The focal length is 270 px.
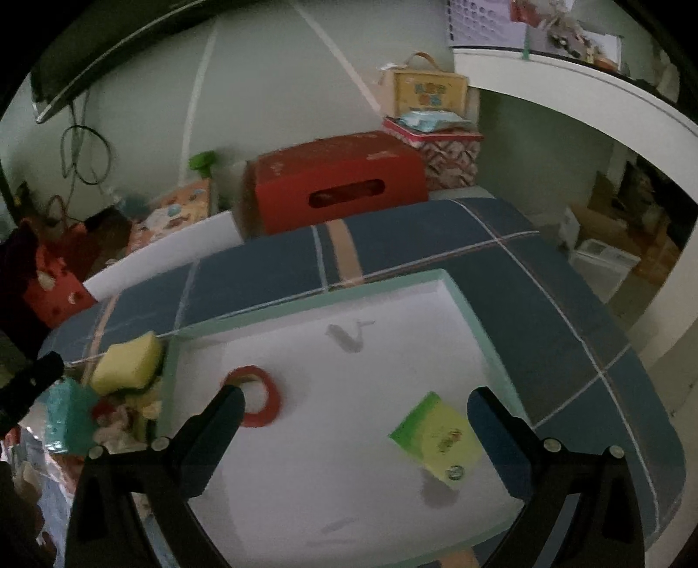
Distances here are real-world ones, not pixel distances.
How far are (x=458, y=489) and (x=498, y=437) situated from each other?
12.5 centimetres

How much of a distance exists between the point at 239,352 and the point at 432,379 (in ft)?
0.614

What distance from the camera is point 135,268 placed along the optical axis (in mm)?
387

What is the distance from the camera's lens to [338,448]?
0.190 meters

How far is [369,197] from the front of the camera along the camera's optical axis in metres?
0.486

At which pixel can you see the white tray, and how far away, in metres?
(463, 302), 0.234 metres

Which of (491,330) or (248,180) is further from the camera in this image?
(248,180)

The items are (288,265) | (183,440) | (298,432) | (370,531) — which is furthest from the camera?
(288,265)

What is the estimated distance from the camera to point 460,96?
1.593ft

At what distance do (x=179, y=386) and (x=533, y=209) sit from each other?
1322 millimetres

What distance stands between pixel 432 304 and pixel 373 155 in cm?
36.6

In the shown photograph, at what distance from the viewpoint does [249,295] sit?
312 mm

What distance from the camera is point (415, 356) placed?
0.232 metres

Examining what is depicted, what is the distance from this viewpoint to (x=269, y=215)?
1.496ft

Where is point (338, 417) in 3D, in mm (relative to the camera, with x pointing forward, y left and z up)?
(206, 12, -88)

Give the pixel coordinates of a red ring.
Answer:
(268, 393)

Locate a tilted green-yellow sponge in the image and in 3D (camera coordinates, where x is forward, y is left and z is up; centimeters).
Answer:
(436, 433), at (16.5, -5.8, -8.6)

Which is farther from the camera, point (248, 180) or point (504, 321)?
point (248, 180)

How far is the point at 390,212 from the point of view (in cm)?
39.7

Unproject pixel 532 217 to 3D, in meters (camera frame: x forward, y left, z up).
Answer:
(0.977, -0.820, 0.414)
